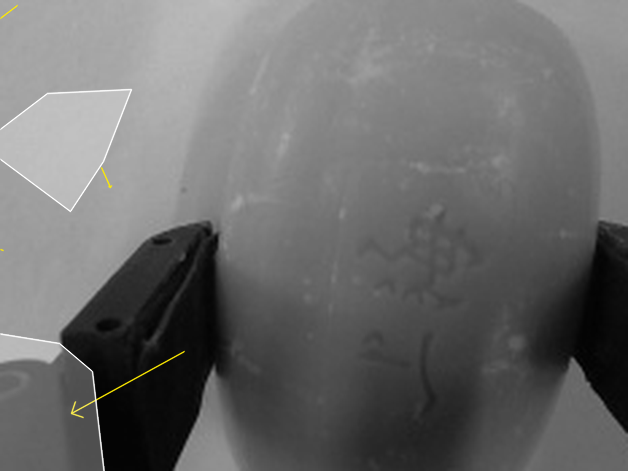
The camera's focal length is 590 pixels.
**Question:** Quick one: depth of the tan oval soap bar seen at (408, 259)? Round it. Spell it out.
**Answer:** seven centimetres

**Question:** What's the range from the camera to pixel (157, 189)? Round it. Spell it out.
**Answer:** eleven centimetres

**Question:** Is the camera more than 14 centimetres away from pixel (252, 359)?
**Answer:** no

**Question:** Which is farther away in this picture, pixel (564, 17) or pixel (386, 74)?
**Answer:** pixel (564, 17)

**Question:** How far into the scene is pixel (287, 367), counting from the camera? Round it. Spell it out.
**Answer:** eight centimetres

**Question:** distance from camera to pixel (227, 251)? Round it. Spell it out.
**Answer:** eight centimetres

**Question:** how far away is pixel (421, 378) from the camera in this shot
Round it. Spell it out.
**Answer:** eight centimetres

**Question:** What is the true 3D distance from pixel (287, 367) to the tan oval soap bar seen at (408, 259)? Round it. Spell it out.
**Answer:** two centimetres

